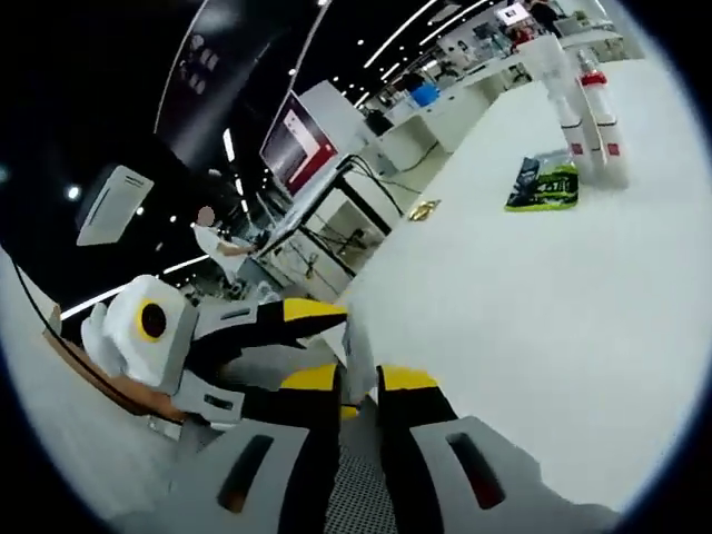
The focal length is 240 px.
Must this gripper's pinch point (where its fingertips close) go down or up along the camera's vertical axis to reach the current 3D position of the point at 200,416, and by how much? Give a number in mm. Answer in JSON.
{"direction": "down", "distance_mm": 48}

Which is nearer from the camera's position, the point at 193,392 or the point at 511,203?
the point at 193,392

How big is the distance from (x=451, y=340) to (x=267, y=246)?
54.8 cm

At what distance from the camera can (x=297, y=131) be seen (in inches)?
22.22

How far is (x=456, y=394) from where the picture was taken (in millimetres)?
174

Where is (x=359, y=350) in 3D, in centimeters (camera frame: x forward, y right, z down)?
(12.7, 0.1, 5.0)

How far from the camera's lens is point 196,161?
2.109 feet

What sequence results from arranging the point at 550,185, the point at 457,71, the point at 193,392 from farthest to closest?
the point at 457,71
the point at 550,185
the point at 193,392

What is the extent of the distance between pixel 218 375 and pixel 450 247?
333mm

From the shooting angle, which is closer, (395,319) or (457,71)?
(395,319)

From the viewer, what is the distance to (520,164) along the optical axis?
0.333 m

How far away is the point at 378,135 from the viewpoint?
3.406m

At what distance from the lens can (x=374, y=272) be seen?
17.79 inches

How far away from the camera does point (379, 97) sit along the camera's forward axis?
14.501ft

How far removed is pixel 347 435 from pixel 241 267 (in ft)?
7.394

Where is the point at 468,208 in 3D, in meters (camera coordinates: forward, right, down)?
(0.368, 0.191, -0.093)

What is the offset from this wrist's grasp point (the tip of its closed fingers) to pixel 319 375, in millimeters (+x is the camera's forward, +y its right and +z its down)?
(-29, -29, -4)

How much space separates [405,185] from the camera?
3.159 meters

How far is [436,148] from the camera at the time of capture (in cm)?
338.8

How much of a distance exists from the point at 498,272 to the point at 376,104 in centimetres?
563.6

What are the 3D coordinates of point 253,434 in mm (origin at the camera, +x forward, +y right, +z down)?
(54, -33, 55)

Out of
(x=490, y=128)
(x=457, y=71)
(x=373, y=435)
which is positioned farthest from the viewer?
(x=457, y=71)

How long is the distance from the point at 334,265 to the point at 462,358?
1674mm

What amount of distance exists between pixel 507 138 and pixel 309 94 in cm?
472.6

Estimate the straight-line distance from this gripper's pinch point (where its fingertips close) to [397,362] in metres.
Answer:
0.144

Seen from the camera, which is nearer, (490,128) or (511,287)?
(511,287)

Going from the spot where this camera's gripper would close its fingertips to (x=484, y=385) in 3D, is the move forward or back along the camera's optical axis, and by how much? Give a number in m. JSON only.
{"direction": "forward", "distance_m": 0.033}
